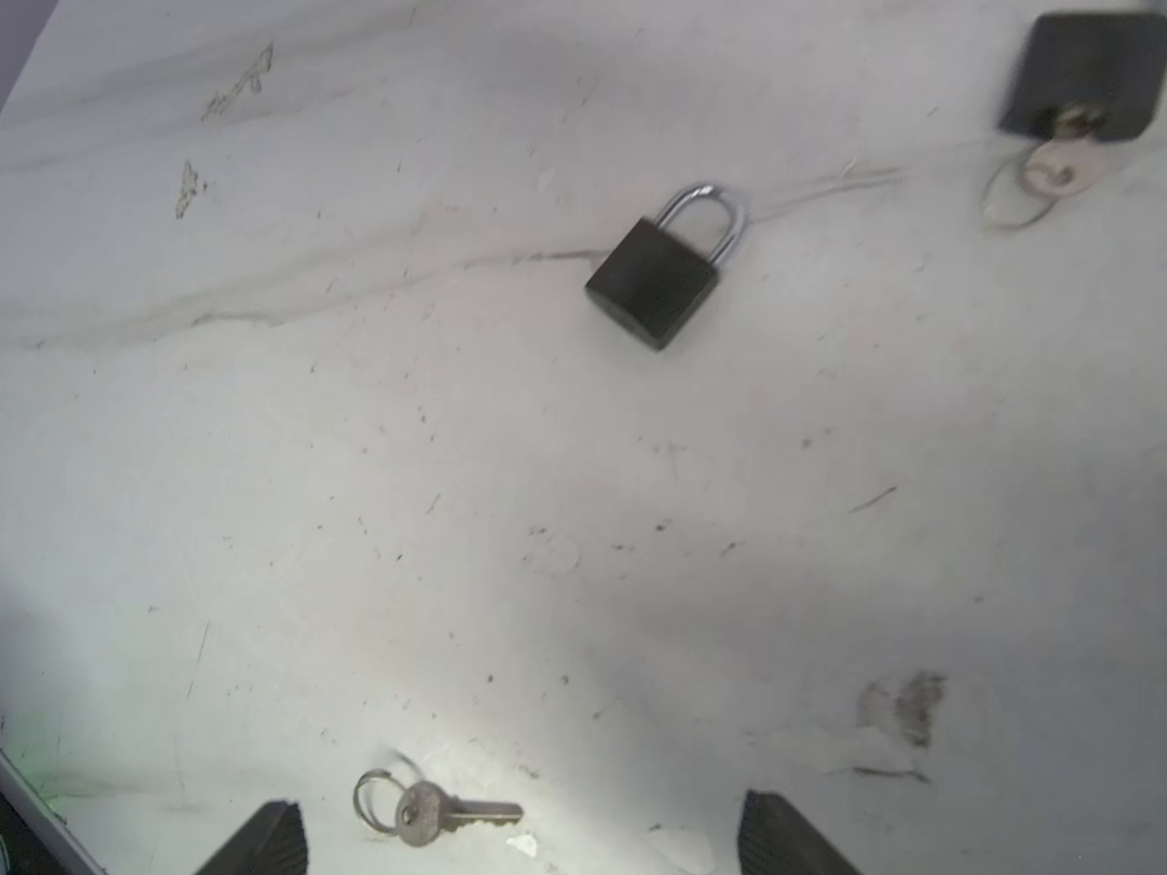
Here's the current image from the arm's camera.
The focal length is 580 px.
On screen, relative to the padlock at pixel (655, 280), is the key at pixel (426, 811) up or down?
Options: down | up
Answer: down
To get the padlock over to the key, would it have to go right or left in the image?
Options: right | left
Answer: left
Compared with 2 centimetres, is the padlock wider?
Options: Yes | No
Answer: Yes
